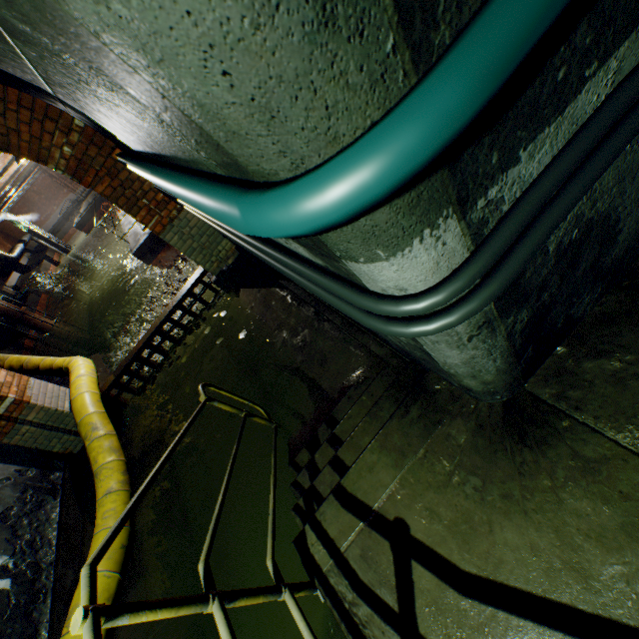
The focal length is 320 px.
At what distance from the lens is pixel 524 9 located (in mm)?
477

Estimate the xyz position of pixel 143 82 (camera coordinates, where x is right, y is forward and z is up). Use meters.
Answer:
(-0.33, 0.60, 0.44)

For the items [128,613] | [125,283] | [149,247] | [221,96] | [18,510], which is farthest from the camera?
[125,283]

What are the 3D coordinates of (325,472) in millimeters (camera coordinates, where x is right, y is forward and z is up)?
(47, 2314, -1110)

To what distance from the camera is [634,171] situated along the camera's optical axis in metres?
1.21

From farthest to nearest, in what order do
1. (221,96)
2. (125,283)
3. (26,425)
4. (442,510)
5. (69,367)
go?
(125,283)
(69,367)
(26,425)
(442,510)
(221,96)

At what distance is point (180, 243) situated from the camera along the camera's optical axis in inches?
199

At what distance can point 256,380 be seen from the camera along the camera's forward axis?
432 centimetres

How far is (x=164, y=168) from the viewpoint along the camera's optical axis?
5.08ft

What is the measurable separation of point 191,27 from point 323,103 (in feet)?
0.68

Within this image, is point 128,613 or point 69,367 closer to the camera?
point 128,613

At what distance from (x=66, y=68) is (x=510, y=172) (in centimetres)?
133

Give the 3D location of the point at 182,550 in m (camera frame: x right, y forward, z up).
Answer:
(-1.57, 3.65, -2.64)

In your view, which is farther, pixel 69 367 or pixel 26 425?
pixel 69 367

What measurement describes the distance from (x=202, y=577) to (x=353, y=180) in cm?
174

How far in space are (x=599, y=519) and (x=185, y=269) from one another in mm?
8224

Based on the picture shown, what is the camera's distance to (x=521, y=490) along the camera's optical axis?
1.50m

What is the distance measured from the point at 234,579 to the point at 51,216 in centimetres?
4921

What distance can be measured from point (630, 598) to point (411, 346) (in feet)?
3.99

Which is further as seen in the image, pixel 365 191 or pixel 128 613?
pixel 128 613

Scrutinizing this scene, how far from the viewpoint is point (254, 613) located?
296 centimetres

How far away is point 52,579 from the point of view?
382 cm

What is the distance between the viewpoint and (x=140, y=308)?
2402 centimetres
